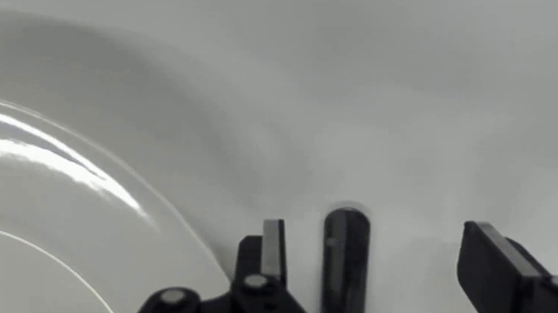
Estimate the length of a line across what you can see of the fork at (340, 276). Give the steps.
True span ~ 1.6 cm
Edge pixels: (321, 276), (366, 277)
Span in pixels = sqrt((366 - 321)**2 + (277 - 276)**2) = 45 px
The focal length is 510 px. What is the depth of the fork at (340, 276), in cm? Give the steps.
Distance = focal length * true span / span in pixels = 510 * 1.6 / 45 = 18.1 cm
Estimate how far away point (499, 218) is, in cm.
17.2
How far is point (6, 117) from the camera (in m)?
0.184
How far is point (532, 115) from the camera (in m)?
0.168
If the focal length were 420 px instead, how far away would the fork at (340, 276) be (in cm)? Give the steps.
Distance = focal length * true span / span in pixels = 420 * 1.6 / 45 = 14.9 cm
